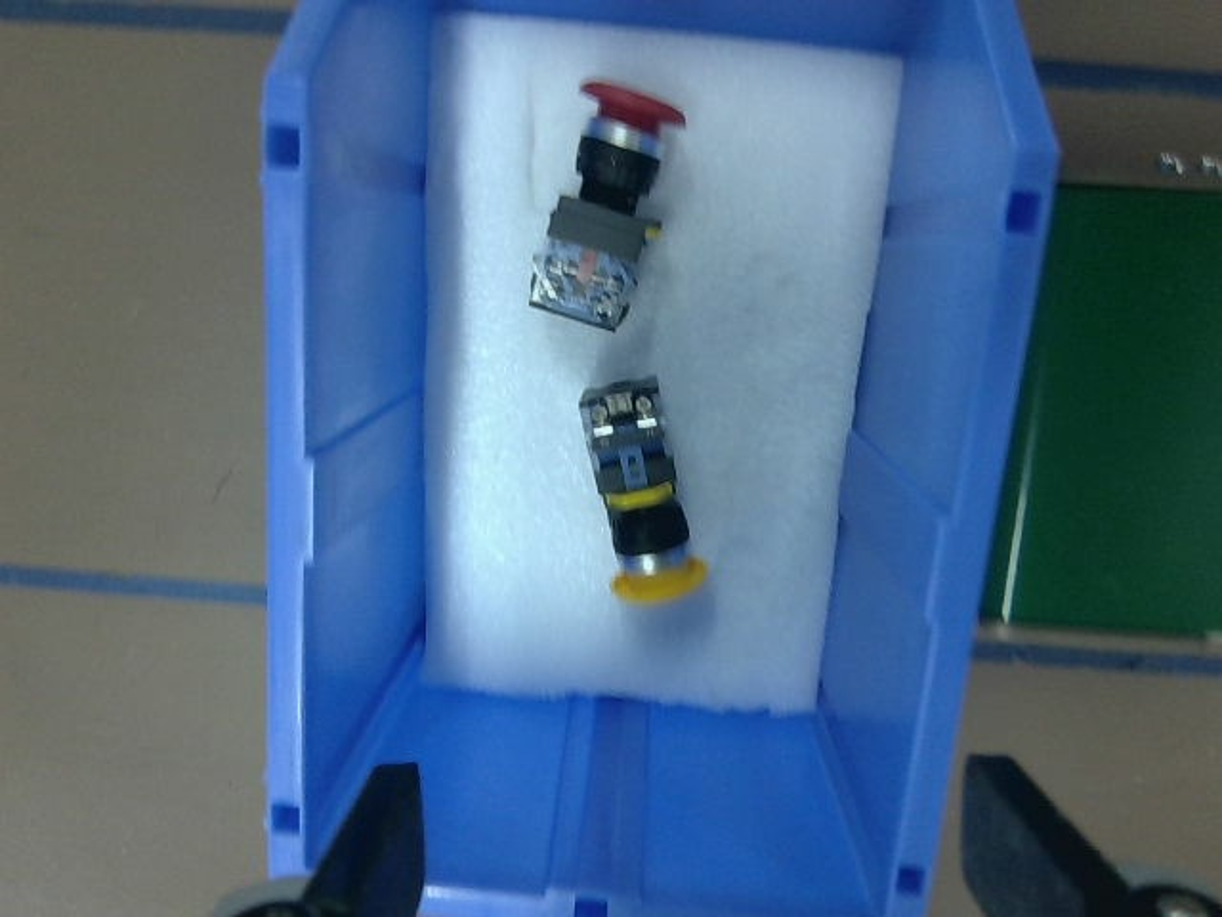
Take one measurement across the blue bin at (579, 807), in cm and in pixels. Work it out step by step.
True size ≈ 19.8 cm
Edge pixels: (270, 458), (1003, 458)
Size in the image = 1003 − 270 = 733 px
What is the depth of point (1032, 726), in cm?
40.7
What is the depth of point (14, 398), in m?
0.383
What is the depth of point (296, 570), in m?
0.252
